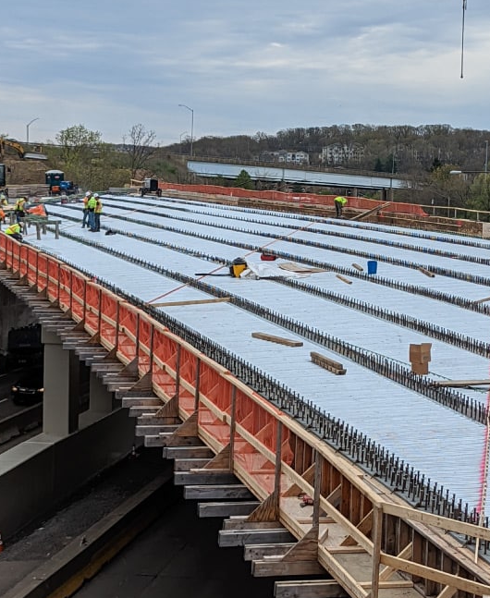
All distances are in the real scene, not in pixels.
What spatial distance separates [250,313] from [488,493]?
39.3 feet

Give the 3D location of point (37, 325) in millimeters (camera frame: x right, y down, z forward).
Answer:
(-10032, 1284, 48081)

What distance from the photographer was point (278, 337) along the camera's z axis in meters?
19.3

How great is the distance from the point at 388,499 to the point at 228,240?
27641mm

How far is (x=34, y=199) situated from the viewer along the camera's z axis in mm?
60747

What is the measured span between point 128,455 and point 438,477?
21160 millimetres

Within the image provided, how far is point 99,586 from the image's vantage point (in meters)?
21.6

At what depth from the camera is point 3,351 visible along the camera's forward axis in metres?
48.0

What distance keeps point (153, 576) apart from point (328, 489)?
11828 millimetres

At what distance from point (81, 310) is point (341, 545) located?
13.1 meters

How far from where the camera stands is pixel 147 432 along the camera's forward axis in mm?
14858

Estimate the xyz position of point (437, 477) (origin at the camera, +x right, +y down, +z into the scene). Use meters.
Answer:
(2.22, 2.05, 11.54)

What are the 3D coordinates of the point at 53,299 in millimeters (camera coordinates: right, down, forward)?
(-4894, 19, 25333)

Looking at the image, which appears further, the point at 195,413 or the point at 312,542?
the point at 195,413

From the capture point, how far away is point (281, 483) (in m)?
11.6

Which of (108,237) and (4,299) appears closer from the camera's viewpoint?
(108,237)

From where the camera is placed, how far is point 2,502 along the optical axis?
25.9 metres

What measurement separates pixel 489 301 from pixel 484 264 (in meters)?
8.00

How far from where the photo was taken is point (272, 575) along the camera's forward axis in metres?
10.5

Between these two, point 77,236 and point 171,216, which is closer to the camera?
point 77,236

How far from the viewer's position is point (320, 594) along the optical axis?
33.1ft

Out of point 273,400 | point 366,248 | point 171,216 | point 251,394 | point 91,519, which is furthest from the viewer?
point 171,216

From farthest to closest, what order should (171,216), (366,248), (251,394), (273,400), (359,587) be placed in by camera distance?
(171,216), (366,248), (273,400), (251,394), (359,587)
